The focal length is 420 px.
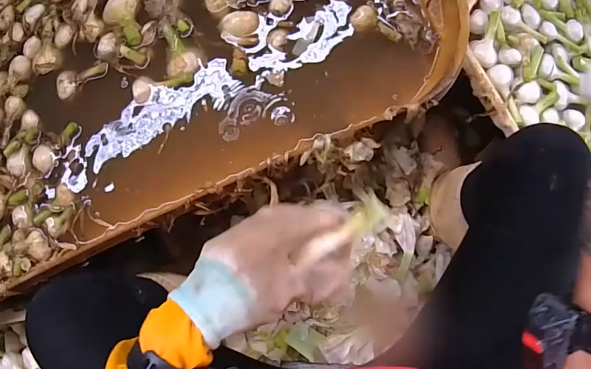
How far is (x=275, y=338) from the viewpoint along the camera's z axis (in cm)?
68.8

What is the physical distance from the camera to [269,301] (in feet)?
0.999

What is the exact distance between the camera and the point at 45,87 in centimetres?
60.3

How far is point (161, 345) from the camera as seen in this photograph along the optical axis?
0.275m

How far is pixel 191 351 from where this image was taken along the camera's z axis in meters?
0.278

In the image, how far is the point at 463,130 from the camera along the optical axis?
0.804 m
